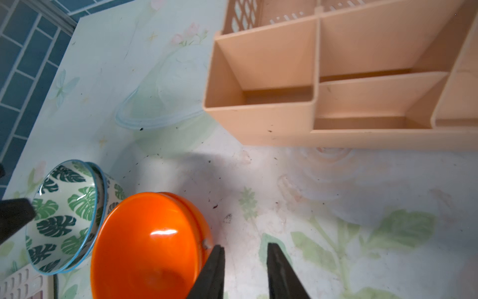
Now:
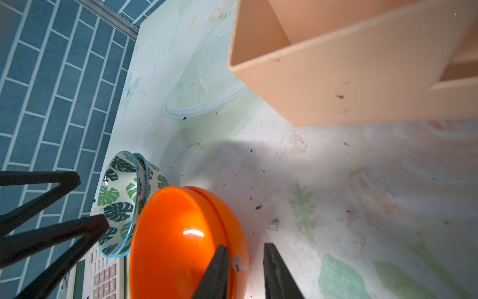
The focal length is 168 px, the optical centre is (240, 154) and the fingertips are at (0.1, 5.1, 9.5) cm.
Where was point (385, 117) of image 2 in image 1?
[295, 143]
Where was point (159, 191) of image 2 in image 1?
[130, 197]
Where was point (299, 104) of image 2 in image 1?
[247, 132]
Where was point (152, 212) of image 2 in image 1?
[120, 218]
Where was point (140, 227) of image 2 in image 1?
[104, 233]
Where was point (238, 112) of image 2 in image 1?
[197, 129]
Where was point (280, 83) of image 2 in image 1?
[237, 120]
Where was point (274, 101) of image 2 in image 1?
[231, 130]
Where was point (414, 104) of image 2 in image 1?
[306, 138]
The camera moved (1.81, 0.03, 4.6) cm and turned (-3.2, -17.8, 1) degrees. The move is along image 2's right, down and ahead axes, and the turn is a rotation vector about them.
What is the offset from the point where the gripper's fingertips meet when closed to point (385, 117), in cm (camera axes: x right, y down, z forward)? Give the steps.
Same point in image 1: (295, 143)
Lens distortion: small
Corrected for the turn = (295, 143) rotated by (3.2, 17.8, -1) degrees = (362, 129)
Disparity in x = 362 - 385 = -23 px
Pixels from centre = 362 - 240 = 122 px
Depth = (focal length * move right - pixels from centre * move ahead) / disparity = (168 * 1.81 - 122 * 4.6) / (-23) = (304.08 - 561.2) / (-23) = -257.12 / (-23) = 11.2 cm
Right of the camera: about 9.6 cm
Down from the camera: about -2.3 cm
Offset = (right, down, depth) - fingertips = (9.6, -2.3, 11.2) - (0.1, 5.1, 9.5) = (9.5, -7.4, 1.7) cm
If I closed now, would that point be between the fingertips? no
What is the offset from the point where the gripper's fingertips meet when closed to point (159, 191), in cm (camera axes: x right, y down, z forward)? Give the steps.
Same point in image 1: (130, 197)
Lens distortion: small
Corrected for the turn = (130, 197) rotated by (3.2, 17.8, -1) degrees = (195, 183)
Disparity in x = 195 - 159 = 36 px
Pixels from centre = 195 - 240 = -45 px
Depth = (focal length * move right - pixels from centre * move ahead) / disparity = (168 * 1.81 - (-45) * 4.6) / 36 = (304.08 - (-207)) / 36 = 511.08 / 36 = 14.2 cm
Right of the camera: about -6.9 cm
Down from the camera: about 2.9 cm
Offset = (right, down, depth) - fingertips = (-6.9, 2.9, 14.2) - (0.1, 5.1, 9.5) = (-7.0, -2.2, 4.7) cm
If I closed now, would that point be between the fingertips? no
